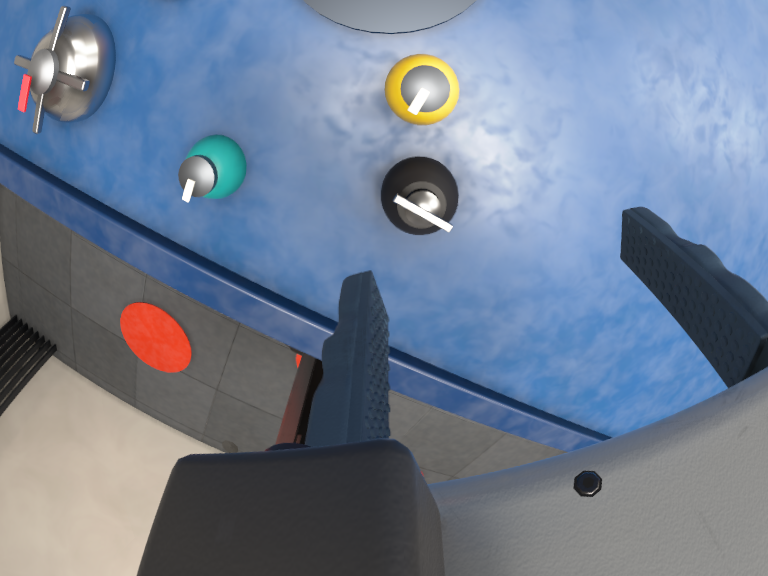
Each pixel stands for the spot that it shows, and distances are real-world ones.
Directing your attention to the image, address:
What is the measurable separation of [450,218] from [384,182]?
0.071m

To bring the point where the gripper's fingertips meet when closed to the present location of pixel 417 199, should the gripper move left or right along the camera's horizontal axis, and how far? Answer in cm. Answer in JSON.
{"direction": "right", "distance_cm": 2.9}

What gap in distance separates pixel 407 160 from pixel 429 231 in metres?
0.070

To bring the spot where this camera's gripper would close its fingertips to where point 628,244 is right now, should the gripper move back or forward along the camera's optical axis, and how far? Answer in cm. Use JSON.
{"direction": "back", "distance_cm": 1.9}

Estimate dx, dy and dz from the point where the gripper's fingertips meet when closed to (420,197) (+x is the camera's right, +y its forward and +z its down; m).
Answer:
(0.032, 0.168, -0.078)

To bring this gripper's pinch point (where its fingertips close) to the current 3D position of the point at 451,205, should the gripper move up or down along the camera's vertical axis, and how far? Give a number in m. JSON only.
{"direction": "up", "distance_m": 0.077}

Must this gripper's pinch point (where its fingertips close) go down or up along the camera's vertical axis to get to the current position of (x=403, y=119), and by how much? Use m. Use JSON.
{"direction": "up", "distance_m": 0.155}

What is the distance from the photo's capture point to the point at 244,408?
5.986 feet

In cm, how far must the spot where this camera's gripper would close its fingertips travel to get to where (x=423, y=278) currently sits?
27.1

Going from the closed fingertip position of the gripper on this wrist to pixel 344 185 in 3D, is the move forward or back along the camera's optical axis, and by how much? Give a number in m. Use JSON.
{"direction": "forward", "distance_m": 0.218}

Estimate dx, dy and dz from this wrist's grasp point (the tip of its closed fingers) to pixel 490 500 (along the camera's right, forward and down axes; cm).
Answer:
(1.6, -9.2, 2.8)

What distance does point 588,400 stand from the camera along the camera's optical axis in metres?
0.502

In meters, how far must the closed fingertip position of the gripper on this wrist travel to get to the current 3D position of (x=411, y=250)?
0.256

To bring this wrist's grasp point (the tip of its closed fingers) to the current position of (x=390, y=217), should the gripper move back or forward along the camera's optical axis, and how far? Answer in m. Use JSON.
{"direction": "forward", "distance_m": 0.204}

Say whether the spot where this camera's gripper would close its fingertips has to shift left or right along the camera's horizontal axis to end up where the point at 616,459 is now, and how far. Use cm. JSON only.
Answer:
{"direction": "right", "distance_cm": 3.4}

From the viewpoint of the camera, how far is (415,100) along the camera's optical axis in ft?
0.857

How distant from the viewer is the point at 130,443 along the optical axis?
1.728m

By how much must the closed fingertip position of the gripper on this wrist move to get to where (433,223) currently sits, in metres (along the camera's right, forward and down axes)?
(0.042, 0.167, -0.056)

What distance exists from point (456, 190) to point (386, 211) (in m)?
0.068

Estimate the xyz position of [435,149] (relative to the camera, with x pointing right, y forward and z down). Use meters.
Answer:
(0.049, 0.334, -0.132)
